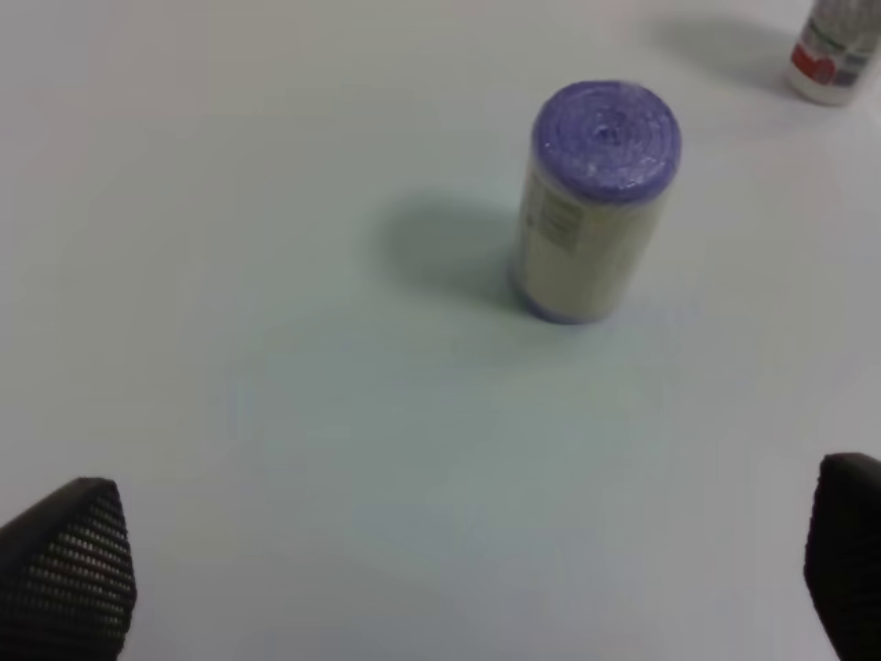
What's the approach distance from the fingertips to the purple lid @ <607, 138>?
I'd say 25.5 cm.

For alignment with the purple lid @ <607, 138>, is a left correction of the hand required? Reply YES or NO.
NO

